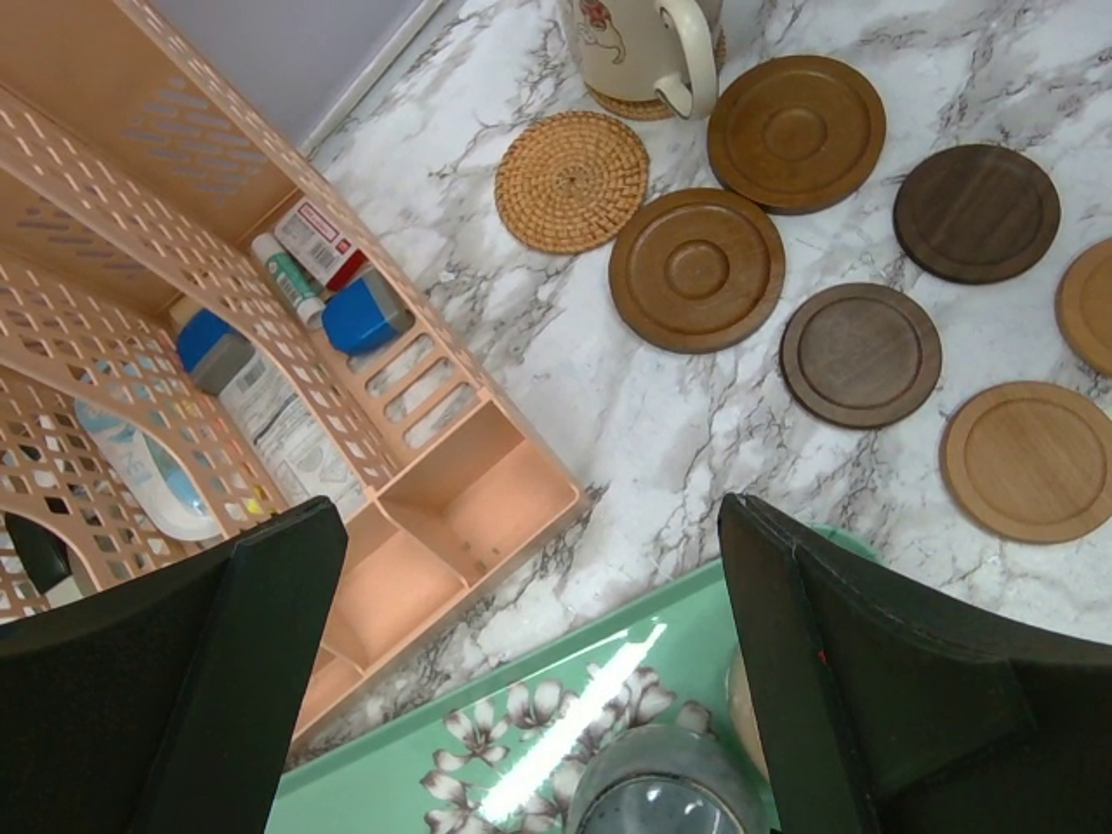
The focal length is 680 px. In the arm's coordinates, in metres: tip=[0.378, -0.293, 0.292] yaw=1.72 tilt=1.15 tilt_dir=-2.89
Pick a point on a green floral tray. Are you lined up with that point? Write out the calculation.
Green floral tray: at (489, 760)
Spot straight below the gripper: (645, 572)
Error right in the picture: about -0.096 m
Error up in the picture: about -0.108 m
Picture right, in the arm's axes = (cos(yaw), sin(yaw)) = (cos(1.72), sin(1.72)) = (-0.149, 0.989)
Picture up, in the arm's axes = (-sin(yaw), cos(yaw)) = (-0.989, -0.149)
Move = error right * picture right + error up * picture up = -0.096 * (-0.149, 0.989) + (-0.108) * (-0.989, -0.149) = (0.121, -0.079) m
Goal = tip + move = (0.378, -0.293) + (0.121, -0.079) = (0.499, -0.372) m
Length of the move = sqrt(0.121^2 + (-0.079)^2) = 0.145 m
Lined up (within 0.02 m)? 0.145 >= 0.02, so no
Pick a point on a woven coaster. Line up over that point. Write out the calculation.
Woven coaster: at (574, 174)
Spot straight below the gripper: (645, 572)
Error right in the picture: about -0.037 m
Error up in the picture: about 0.265 m
Picture right, in the arm's axes = (cos(yaw), sin(yaw)) = (cos(1.72), sin(1.72)) = (-0.149, 0.989)
Picture up, in the arm's axes = (-sin(yaw), cos(yaw)) = (-0.989, -0.149)
Move = error right * picture right + error up * picture up = -0.037 * (-0.149, 0.989) + 0.265 * (-0.989, -0.149) = (-0.257, -0.076) m
Goal = tip + move = (0.378, -0.293) + (-0.257, -0.076) = (0.121, -0.369) m
Length of the move = sqrt((-0.257)^2 + (-0.076)^2) = 0.268 m
Already lined up (within 0.02 m)? 0.268 >= 0.02, so no
